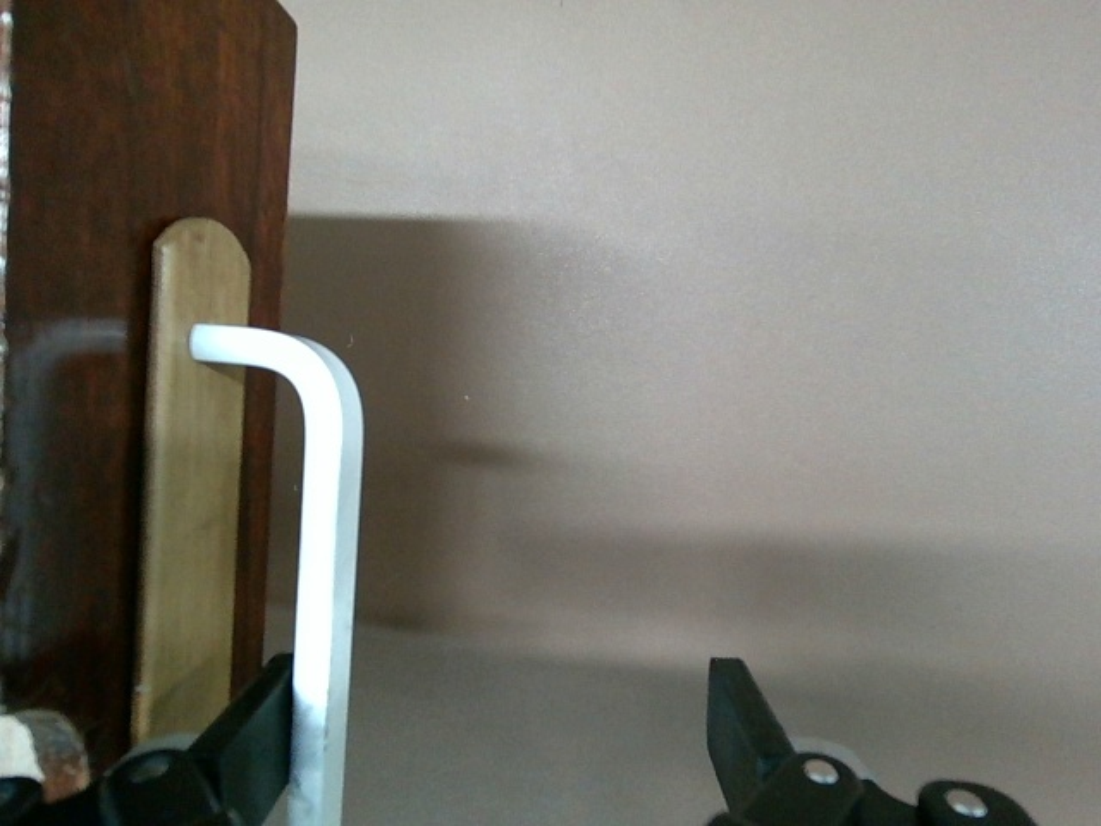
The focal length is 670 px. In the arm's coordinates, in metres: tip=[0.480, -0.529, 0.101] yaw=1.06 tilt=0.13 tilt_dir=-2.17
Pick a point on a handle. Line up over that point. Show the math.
Handle: pixel (327, 567)
Going straight down, the gripper lands at: (566, 551)
Error right in the image: about -0.028 m
Error up in the image: about 0.038 m (as if seen from straight overhead; perspective puts the point's pixel below the landing spot)
Image right, in the arm's axes = (cos(yaw), sin(yaw)) = (cos(1.06), sin(1.06)) = (0.489, 0.872)
Image up, in the arm's axes = (-sin(yaw), cos(yaw)) = (-0.872, 0.489)
Move = error right * image right + error up * image up = -0.028 * (0.489, 0.872) + 0.038 * (-0.872, 0.489) = (-0.047, -0.006) m
New position = tip + move = (0.480, -0.529) + (-0.047, -0.006) = (0.433, -0.535) m
Distance to move = sqrt((-0.047)^2 + (-0.006)^2) = 0.047 m
Lined up to begin with (within 0.02 m)? 0.047 >= 0.02, so no
